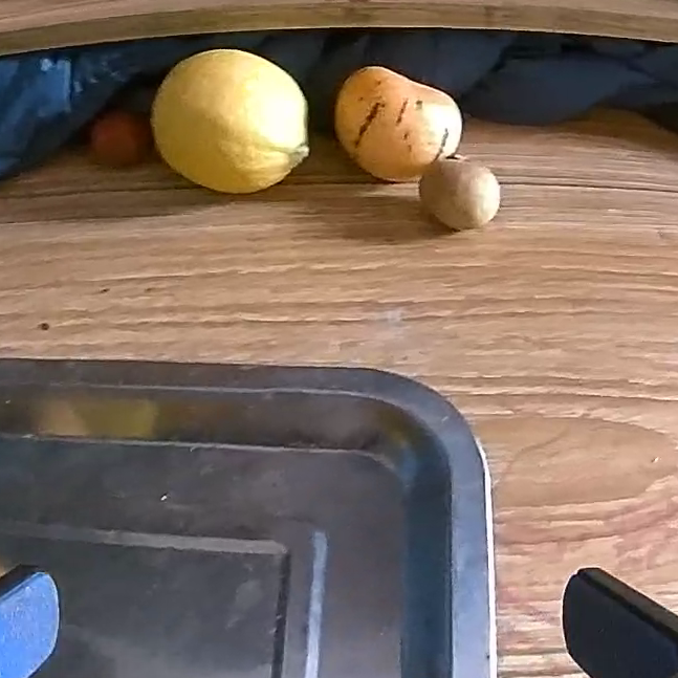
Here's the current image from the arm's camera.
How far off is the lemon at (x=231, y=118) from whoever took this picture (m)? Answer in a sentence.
The range from the camera to the lemon at (x=231, y=118) is 0.266 metres.
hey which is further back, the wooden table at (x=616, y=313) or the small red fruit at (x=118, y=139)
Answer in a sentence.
Of the wooden table at (x=616, y=313) and the small red fruit at (x=118, y=139), the one sitting further away is the small red fruit.
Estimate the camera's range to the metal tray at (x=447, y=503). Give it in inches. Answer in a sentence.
The z-distance from the camera to the metal tray at (x=447, y=503) is 8.0 inches.
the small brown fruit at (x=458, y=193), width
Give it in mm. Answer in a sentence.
The width of the small brown fruit at (x=458, y=193) is 29 millimetres.
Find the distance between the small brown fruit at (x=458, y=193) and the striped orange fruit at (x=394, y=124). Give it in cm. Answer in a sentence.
A string stretched from the small brown fruit at (x=458, y=193) to the striped orange fruit at (x=394, y=124) would measure 3.4 centimetres.
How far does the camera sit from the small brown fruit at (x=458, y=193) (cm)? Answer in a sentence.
Relative to the camera, the small brown fruit at (x=458, y=193) sits at a depth of 26.6 centimetres.
